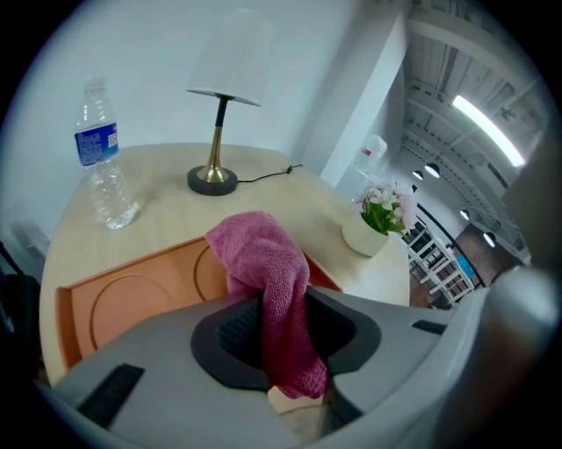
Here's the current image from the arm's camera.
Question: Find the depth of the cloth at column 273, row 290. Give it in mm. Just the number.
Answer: 82

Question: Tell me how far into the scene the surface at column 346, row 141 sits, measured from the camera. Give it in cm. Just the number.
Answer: 96.2

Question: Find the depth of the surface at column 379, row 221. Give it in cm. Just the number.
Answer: 27.0

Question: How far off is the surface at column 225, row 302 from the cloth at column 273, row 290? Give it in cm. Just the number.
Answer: 3.2

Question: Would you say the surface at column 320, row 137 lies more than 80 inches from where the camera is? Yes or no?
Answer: no

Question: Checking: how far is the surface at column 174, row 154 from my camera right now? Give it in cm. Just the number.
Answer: 37.2

